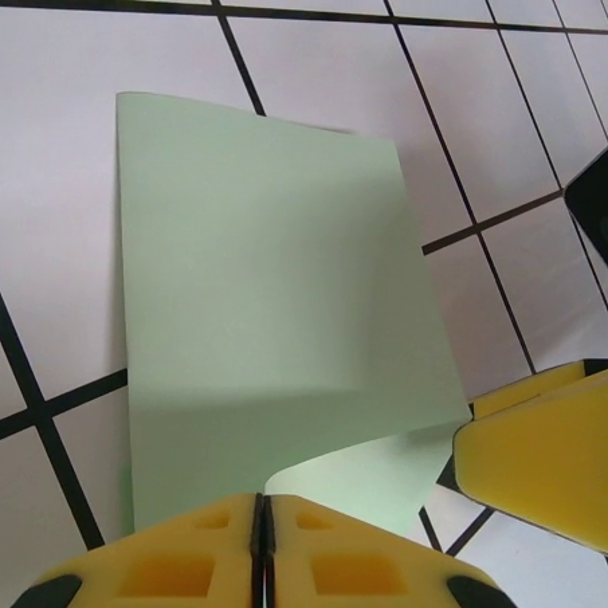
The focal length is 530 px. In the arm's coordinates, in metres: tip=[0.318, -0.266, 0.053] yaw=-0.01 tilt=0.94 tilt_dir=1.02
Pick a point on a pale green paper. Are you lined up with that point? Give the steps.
Pale green paper: at (287, 338)
Spot straight below the gripper: (162, 511)
Offset right in the image ≈ 0.036 m
Offset up in the image ≈ 0.048 m
Image right, in the arm's axes = (cos(yaw), sin(yaw)) = (cos(-0.01), sin(-0.01)) = (1.000, -0.010)
Image up, in the arm's axes = (-sin(yaw), cos(yaw)) = (0.010, 1.000)
Move = offset right × image right + offset up × image up = 0.036 × (1.000, -0.010) + 0.048 × (0.010, 1.000) = (0.036, 0.048) m
Goal = tip + move = (0.318, -0.266) + (0.036, 0.048) = (0.354, -0.218) m
Length of the move = √(0.036² + 0.048²) = 0.060 m
Lined up (within 0.02 m)? 0.060 ≥ 0.02, so no
